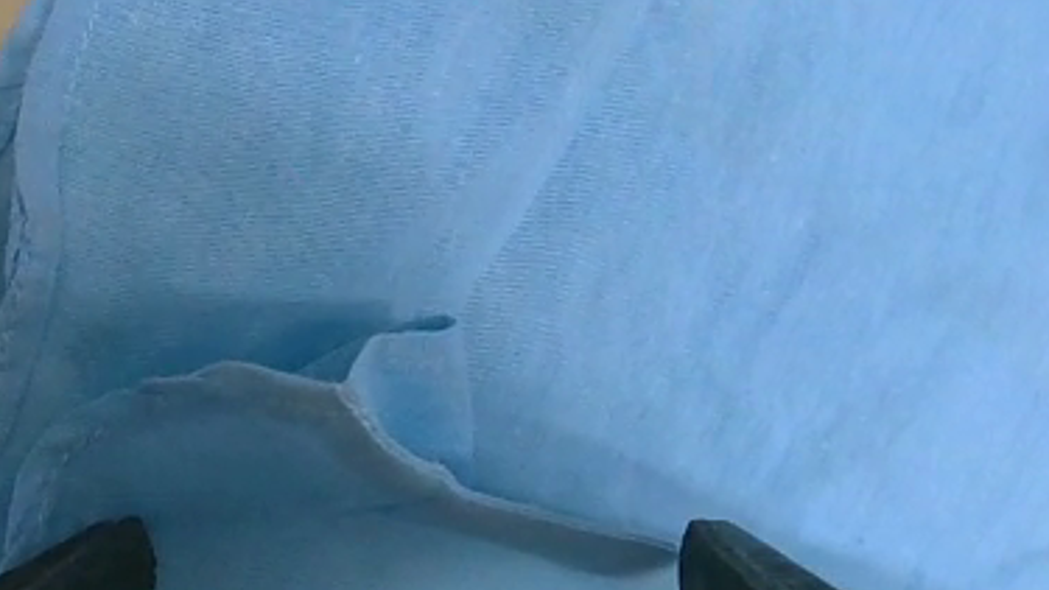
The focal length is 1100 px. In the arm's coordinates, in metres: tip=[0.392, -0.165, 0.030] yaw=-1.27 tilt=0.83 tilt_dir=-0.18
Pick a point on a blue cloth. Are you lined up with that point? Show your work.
Blue cloth: at (510, 155)
Where the gripper would land, going straight down: (378, 524)
Gap right in the image ≈ 0.021 m
Gap up in the image ≈ 0.052 m
Image right, in the arm's axes = (cos(yaw), sin(yaw)) = (cos(-1.27), sin(-1.27)) = (0.296, -0.955)
Image up, in the arm's axes = (-sin(yaw), cos(yaw)) = (0.955, 0.296)
Move = gap right × image right + gap up × image up = 0.021 × (0.296, -0.955) + 0.052 × (0.955, 0.296) = (0.056, -0.005) m
Goal = tip + move = (0.392, -0.165) + (0.056, -0.005) = (0.448, -0.170) m
Length of the move = √(0.056² + (-0.005)²) = 0.056 m
Lined up (within 0.02 m)? 0.056 ≥ 0.02, so no
